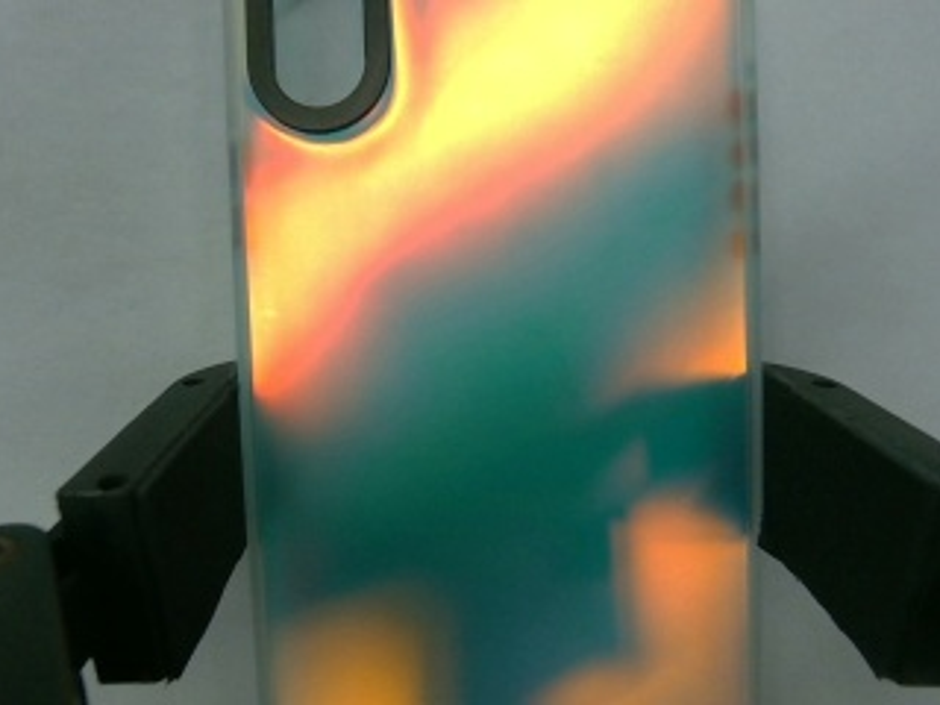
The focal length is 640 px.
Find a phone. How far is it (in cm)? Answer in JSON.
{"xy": [500, 295], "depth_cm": 8.2}
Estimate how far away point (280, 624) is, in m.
0.09
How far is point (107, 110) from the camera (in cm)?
10.1
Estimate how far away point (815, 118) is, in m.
0.10
